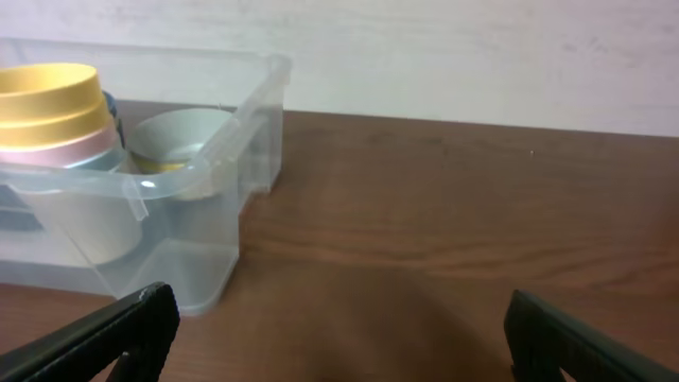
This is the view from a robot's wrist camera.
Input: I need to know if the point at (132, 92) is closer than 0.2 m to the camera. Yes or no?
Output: no
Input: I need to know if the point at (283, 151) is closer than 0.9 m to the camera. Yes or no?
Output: yes
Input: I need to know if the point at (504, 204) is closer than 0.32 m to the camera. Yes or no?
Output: no
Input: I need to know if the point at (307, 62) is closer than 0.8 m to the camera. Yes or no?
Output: yes
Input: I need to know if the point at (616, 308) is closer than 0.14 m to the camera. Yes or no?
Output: no
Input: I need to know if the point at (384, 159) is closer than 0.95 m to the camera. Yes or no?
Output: yes
